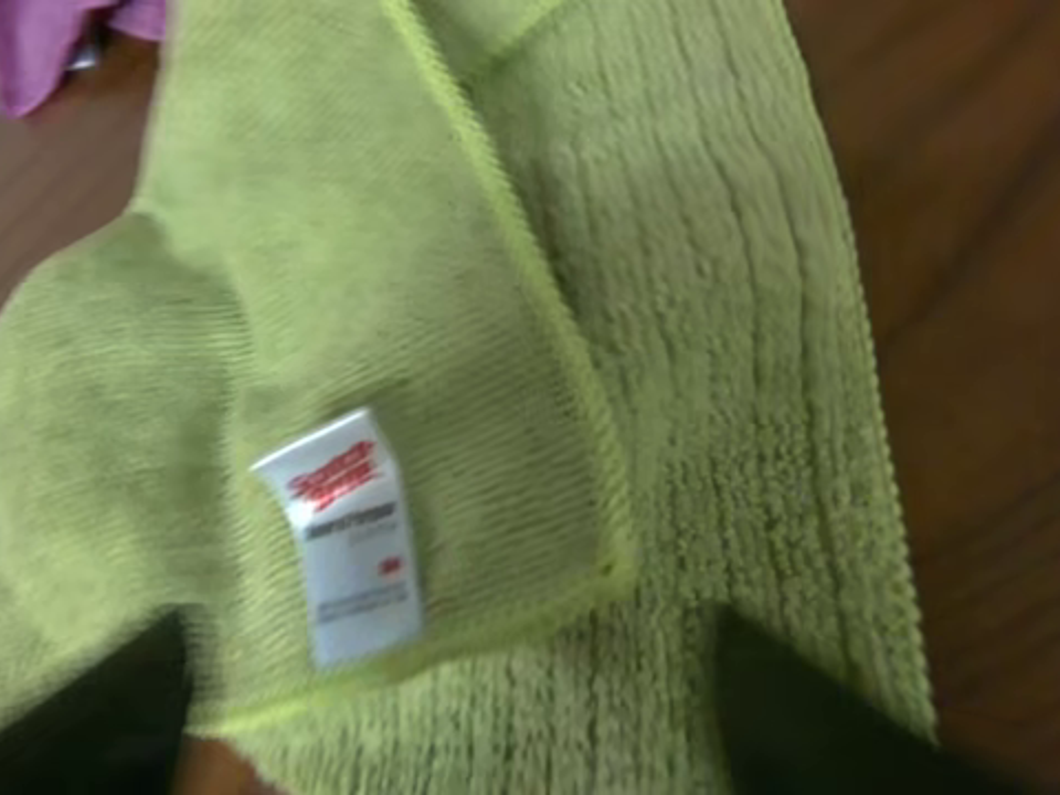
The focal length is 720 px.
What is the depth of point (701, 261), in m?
0.116
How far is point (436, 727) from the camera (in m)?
0.124
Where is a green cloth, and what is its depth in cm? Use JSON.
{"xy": [480, 228], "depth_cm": 12.3}
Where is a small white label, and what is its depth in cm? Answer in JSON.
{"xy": [332, 473], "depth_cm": 12.0}
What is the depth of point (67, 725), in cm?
6.2
